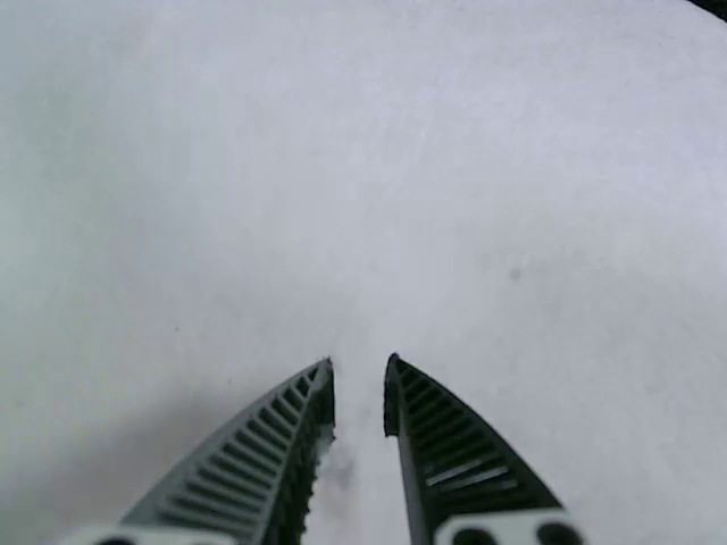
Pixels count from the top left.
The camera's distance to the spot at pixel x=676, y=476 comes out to 165 millimetres.
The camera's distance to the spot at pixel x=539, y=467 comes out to 159 millimetres.
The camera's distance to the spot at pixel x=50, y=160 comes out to 166 millimetres.
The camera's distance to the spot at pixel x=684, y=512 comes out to 161 millimetres.
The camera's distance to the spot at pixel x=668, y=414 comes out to 171 millimetres.
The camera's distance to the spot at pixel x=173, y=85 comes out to 183 millimetres.
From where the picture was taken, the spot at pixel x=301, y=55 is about 197 millimetres away.
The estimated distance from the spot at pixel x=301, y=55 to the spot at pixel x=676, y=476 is 196 millimetres.
